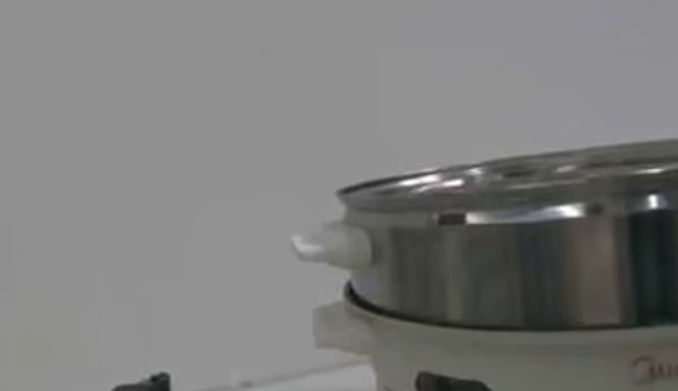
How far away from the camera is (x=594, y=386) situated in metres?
0.313

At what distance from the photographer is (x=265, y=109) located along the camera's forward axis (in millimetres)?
675

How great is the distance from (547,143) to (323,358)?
0.366m

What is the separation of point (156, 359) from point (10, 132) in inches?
11.34

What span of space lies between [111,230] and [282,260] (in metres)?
0.190

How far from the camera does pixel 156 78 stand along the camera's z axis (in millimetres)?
641

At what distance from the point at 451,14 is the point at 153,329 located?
484mm

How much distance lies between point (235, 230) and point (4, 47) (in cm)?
30.3

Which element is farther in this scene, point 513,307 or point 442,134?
point 442,134

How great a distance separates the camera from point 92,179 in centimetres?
62.8

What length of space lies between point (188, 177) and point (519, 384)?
0.434 m

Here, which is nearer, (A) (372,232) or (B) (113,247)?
(A) (372,232)

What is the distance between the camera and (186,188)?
0.656 m

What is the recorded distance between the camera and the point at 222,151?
26.16 inches

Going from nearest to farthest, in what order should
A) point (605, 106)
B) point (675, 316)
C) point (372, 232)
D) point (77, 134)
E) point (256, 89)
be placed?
point (675, 316) → point (372, 232) → point (77, 134) → point (256, 89) → point (605, 106)

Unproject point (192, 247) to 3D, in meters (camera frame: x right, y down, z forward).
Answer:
(-0.161, 0.056, 0.661)

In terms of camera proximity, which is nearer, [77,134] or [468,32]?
[77,134]

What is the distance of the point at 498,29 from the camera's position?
0.743 meters

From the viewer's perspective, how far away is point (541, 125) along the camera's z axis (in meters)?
0.767

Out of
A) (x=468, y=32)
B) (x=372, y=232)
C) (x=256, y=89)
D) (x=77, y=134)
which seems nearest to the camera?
(x=372, y=232)

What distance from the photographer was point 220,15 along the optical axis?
657 mm

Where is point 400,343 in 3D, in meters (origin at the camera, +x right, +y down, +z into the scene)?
(0.035, 0.086, 0.360)

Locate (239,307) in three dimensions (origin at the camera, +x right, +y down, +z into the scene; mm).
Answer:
(-113, 126, 681)
